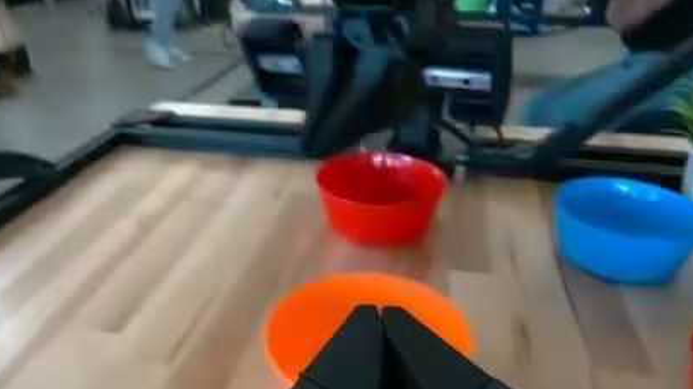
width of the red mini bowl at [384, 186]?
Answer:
4.1 inches
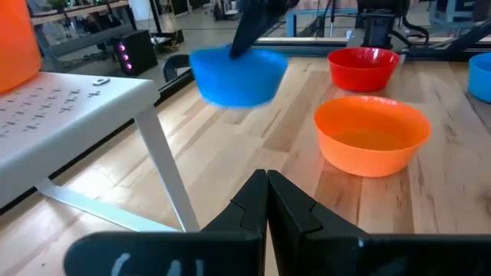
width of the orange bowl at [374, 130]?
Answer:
4.3 inches
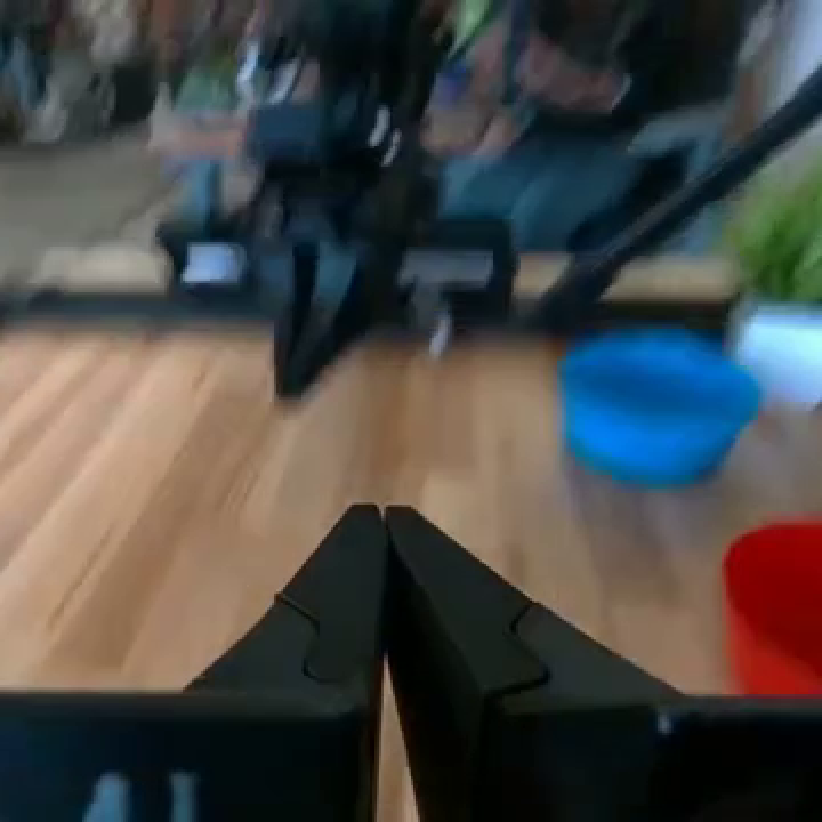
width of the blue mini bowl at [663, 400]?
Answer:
4.4 inches
